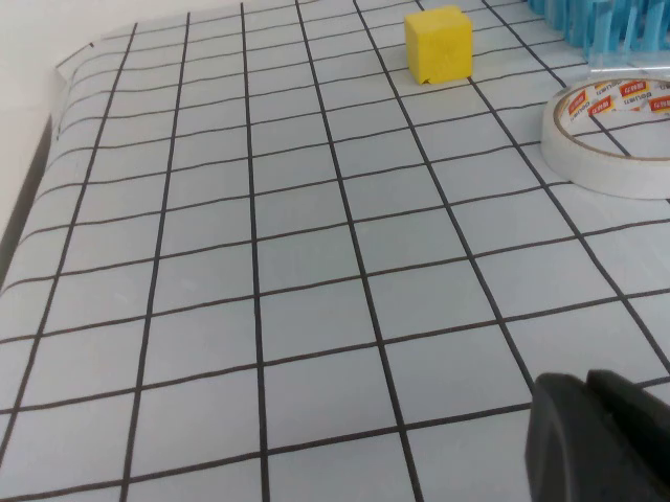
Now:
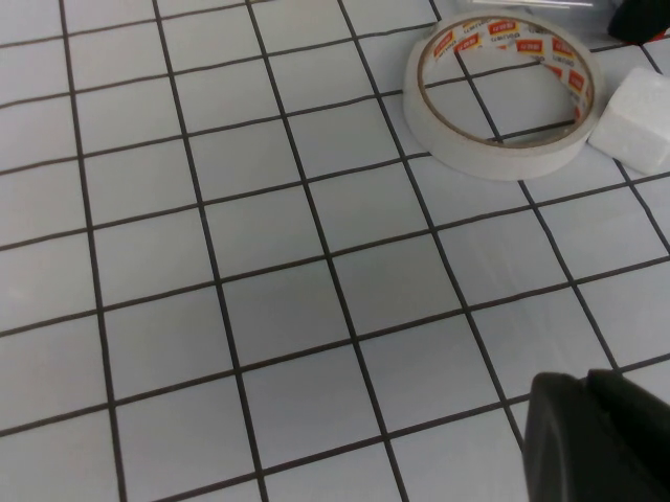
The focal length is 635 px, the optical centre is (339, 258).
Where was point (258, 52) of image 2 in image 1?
[405, 125]
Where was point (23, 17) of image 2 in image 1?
[217, 115]
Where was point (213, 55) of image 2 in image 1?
[366, 129]
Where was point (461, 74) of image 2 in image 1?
[597, 129]
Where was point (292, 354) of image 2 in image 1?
[438, 329]
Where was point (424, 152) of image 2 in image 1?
[565, 181]
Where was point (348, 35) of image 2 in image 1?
[486, 109]
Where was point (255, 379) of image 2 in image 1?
[401, 347]
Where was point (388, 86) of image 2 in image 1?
[526, 138]
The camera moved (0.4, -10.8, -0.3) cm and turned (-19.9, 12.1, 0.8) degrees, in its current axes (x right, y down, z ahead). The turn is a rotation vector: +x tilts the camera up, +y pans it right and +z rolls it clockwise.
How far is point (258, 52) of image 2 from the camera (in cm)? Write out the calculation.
In image 1: (405, 125)
Lens distortion: small
With the camera's turn undone = (405, 125) rotated by (19.9, -12.1, -0.8) degrees = (265, -136)
Disparity in y = -136 - 52 = -188 px
Pixels from centre = -136 - 258 = -394 px
Depth = (focal length * move down - pixels from centre * move ahead) / disparity = (635 * (-10.8) - (-394) * (-0.3)) / (-188) = (-6858 - 118.2) / (-188) = -6976.2 / (-188) = 37.1 cm
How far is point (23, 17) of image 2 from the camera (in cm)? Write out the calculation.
In image 1: (217, 115)
Lens distortion: small
With the camera's turn undone = (217, 115) rotated by (19.9, -12.1, -0.8) degrees = (30, -168)
Disparity in y = -168 - 17 = -185 px
Pixels from centre = -168 - 258 = -426 px
Depth = (focal length * move down - pixels from centre * move ahead) / disparity = (635 * (-10.8) - (-426) * (-0.3)) / (-185) = (-6858 - 127.8) / (-185) = -6985.8 / (-185) = 37.8 cm
